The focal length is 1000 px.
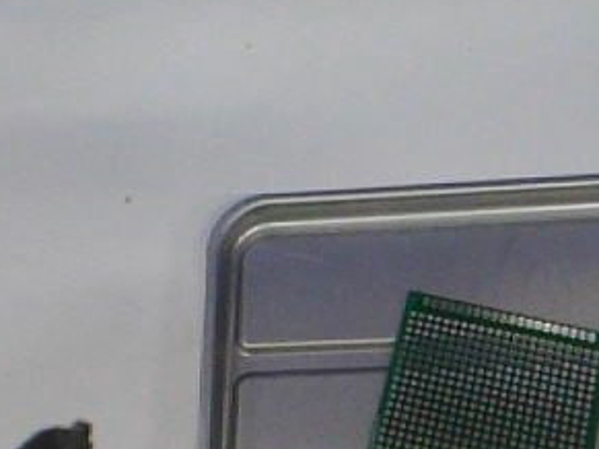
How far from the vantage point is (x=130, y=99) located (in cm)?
34.4

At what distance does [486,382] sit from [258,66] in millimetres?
133

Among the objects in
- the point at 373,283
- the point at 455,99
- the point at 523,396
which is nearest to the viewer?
the point at 523,396

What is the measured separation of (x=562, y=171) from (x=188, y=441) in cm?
13.8

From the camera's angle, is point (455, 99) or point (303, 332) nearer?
point (303, 332)

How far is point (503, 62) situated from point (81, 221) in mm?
146

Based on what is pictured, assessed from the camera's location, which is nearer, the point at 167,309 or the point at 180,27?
the point at 167,309

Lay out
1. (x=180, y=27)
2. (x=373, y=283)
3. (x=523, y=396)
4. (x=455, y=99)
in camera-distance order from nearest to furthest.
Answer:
1. (x=523, y=396)
2. (x=373, y=283)
3. (x=455, y=99)
4. (x=180, y=27)

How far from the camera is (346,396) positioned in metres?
0.28

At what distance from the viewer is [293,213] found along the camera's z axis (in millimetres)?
310

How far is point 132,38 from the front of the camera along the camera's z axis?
0.35 meters

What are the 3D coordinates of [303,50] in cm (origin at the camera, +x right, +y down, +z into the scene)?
(0.1, -5.9, 34.2)

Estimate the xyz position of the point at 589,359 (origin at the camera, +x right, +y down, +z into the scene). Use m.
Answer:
(0.081, 0.038, 0.278)

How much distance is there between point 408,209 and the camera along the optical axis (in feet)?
1.01

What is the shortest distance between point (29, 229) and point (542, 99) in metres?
0.17

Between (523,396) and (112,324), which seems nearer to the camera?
(523,396)

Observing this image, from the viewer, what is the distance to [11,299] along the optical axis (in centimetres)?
31.8

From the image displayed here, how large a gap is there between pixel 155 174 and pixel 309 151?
0.167 ft

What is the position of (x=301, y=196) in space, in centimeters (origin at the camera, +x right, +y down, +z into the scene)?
(0.1, -0.9, 30.8)

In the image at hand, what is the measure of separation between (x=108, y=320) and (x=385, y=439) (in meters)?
0.09

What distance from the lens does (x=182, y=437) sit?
0.951ft

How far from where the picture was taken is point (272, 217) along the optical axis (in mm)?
311

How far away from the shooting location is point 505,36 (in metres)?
0.33
